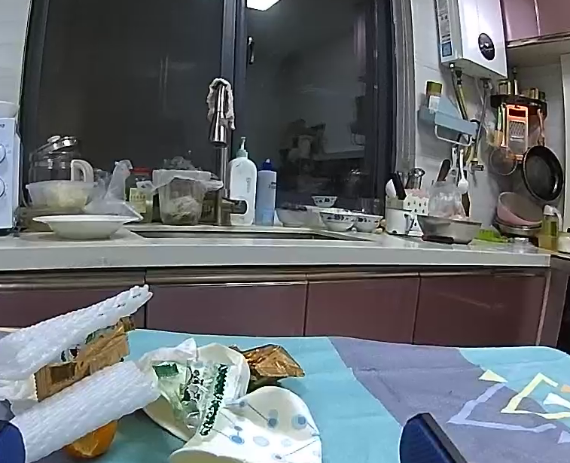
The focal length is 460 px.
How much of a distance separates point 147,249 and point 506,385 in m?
0.610

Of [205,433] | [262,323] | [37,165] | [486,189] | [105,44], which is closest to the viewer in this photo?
[205,433]

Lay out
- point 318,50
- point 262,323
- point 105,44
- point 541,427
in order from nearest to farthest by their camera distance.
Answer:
point 541,427 < point 262,323 < point 105,44 < point 318,50

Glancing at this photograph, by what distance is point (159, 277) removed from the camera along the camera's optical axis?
799 mm

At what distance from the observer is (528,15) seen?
70.89 inches

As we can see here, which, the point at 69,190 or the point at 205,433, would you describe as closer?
the point at 205,433

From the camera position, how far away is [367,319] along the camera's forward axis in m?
1.055

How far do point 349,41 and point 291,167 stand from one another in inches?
25.38

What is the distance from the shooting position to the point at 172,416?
11.86 inches

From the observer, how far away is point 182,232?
4.053 ft

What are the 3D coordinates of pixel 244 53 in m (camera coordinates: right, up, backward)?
(-0.128, 0.653, -1.592)

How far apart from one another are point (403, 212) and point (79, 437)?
1566 mm

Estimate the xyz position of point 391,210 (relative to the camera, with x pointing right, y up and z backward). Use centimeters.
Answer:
(40.8, 8.6, -172.9)

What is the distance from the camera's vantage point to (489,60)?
186.1 cm

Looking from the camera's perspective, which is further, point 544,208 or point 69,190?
point 544,208

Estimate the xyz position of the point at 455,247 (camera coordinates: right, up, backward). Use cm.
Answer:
(50.3, -3.4, -129.7)

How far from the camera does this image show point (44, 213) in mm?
968

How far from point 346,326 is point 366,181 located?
1052 mm

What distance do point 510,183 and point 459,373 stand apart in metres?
1.898

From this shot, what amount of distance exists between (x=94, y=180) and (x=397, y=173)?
117.9 centimetres

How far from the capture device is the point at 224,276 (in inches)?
34.12

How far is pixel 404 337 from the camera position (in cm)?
112.9

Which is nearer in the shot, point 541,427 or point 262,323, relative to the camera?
point 541,427
